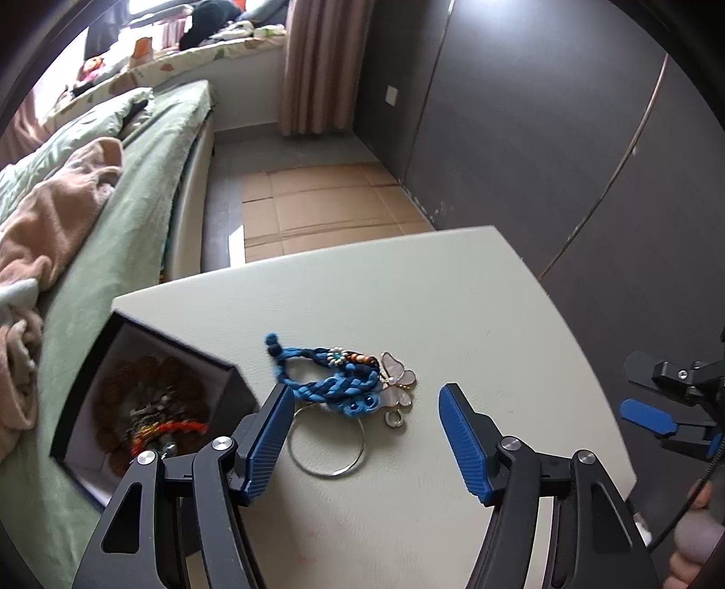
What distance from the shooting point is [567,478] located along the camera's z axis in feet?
0.181

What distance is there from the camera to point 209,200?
0.960m

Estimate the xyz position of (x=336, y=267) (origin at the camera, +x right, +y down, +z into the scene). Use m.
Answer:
(-0.025, -0.043, 0.246)

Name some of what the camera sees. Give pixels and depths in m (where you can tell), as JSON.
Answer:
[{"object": "knotted blue cord bracelet", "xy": [326, 376]}, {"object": "bed", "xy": [136, 204], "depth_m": 0.283}, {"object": "glossy pale butterfly charm", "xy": [398, 378], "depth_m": 0.191}, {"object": "plain wire ring", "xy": [327, 446]}, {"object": "open dark box", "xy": [136, 399], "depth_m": 0.128}, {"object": "table", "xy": [453, 290], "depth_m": 0.250}]

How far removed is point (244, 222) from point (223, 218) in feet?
0.320

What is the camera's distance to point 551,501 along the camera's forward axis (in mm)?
148

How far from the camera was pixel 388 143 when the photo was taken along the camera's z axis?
114.6 centimetres

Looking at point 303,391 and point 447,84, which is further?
point 447,84

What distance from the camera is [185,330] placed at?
190 mm

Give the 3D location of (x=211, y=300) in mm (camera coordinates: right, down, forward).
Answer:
(-128, -12, 209)

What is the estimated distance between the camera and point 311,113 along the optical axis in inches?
46.82

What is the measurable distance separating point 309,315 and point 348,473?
0.121m

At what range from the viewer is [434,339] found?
220 mm

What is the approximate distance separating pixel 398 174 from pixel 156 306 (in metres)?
1.184

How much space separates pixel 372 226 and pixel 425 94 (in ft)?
1.893

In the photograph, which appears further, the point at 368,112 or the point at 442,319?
the point at 368,112

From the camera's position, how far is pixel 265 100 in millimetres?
1132

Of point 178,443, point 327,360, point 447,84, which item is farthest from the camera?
point 447,84
